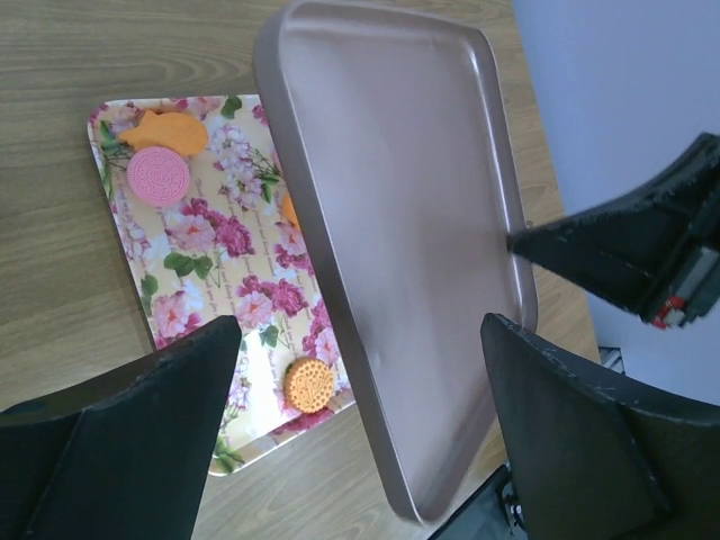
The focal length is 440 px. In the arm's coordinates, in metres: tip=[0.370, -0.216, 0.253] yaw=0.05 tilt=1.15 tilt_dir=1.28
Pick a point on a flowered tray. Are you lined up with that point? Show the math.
Flowered tray: pixel (210, 255)
Where the gripper would land, going straight down: (338, 326)
Gap right in the image ≈ 0.023 m, after correcting for the viewing angle (in raw pixels, the point is left of the landing spot)
Gap up in the image ≈ 0.066 m
Image right, in the arm's axes = (cos(yaw), sin(yaw)) = (cos(0.05), sin(0.05)) = (0.999, 0.050)
Image up, in the arm's axes = (-sin(yaw), cos(yaw)) = (-0.050, 0.999)
Move = gap right · image right + gap up · image up = 0.023 · (0.999, 0.050) + 0.066 · (-0.050, 0.999) = (0.020, 0.067) m
New position = tip + move = (0.370, -0.216) + (0.020, 0.067) = (0.390, -0.149) m
Distance to move = √(0.020² + 0.067²) = 0.070 m
Lined up (within 0.02 m)? 0.070 ≥ 0.02, so no
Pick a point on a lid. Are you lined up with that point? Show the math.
Lid: pixel (380, 96)
Where the gripper would land, going straight down: (338, 326)
Gap right in the image ≈ 0.024 m
Gap up in the image ≈ 0.101 m
Image right, in the arm's axes = (cos(yaw), sin(yaw)) = (cos(0.05), sin(0.05)) = (0.999, 0.050)
Image up, in the arm's axes = (-sin(yaw), cos(yaw)) = (-0.050, 0.999)
Move = gap right · image right + gap up · image up = 0.024 · (0.999, 0.050) + 0.101 · (-0.050, 0.999) = (0.019, 0.102) m
New position = tip + move = (0.370, -0.216) + (0.019, 0.102) = (0.389, -0.114) m
Distance to move = √(0.019² + 0.102²) = 0.104 m
Lined up (within 0.02 m)? 0.104 ≥ 0.02, so no
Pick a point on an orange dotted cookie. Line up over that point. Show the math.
Orange dotted cookie: pixel (308, 388)
Where the gripper would land, going straight down: (338, 326)
Gap right in the image ≈ 0.113 m, after correcting for the viewing angle (in raw pixels, the point is left of the landing spot)
Gap up in the image ≈ -0.046 m
Image right, in the arm's axes = (cos(yaw), sin(yaw)) = (cos(0.05), sin(0.05)) = (0.999, 0.050)
Image up, in the arm's axes = (-sin(yaw), cos(yaw)) = (-0.050, 0.999)
Move = gap right · image right + gap up · image up = 0.113 · (0.999, 0.050) + (-0.046) · (-0.050, 0.999) = (0.115, -0.040) m
New position = tip + move = (0.370, -0.216) + (0.115, -0.040) = (0.485, -0.256) m
Distance to move = √(0.115² + (-0.040)²) = 0.122 m
Lined up before moving (within 0.02 m)? 0.122 ≥ 0.02, so no
